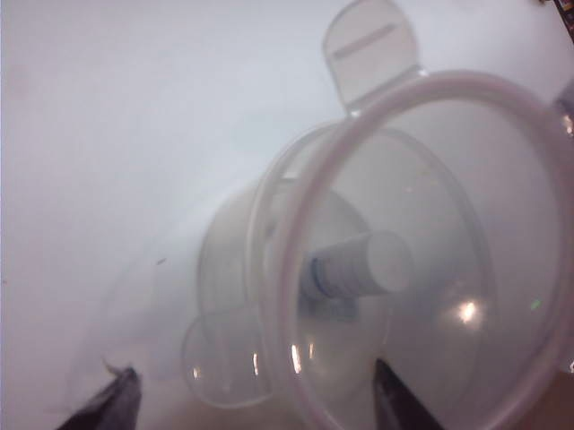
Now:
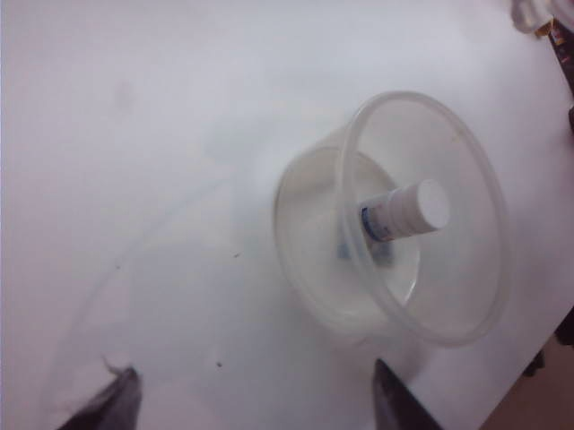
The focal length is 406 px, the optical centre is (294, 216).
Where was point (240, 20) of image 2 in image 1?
out of view
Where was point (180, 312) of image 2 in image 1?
[86, 330]
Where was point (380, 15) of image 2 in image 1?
out of view
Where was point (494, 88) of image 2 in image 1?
[490, 61]
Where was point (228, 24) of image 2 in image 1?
out of view
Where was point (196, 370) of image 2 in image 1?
hidden
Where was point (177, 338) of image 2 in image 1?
[81, 360]
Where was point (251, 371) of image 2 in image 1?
[179, 394]
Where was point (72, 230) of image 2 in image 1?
out of view
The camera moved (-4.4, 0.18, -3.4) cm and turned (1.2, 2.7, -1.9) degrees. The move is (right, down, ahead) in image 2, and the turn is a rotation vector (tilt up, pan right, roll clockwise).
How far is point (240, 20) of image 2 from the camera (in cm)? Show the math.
Same point in image 1: out of view, so can't triangulate
Depth ≈ 27.8 cm
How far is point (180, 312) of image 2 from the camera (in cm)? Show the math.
Same point in image 1: (86, 330)
Lens distortion: small
Without the rotation = (86, 330) rotated by (-1.2, -2.7, 1.9) degrees = (56, 335)
Shift in x = 56 - 180 = -124 px
Pixels from centre = 56 - 294 = -238 px
Depth = (focal length × move right - pixels from centre × move ahead) / shift = (406 × (-4.4) - (-238) × (-3.4)) / (-124) = (-1786.4 - 809.2) / (-124) = -2595.6 / (-124) = 20.9 cm
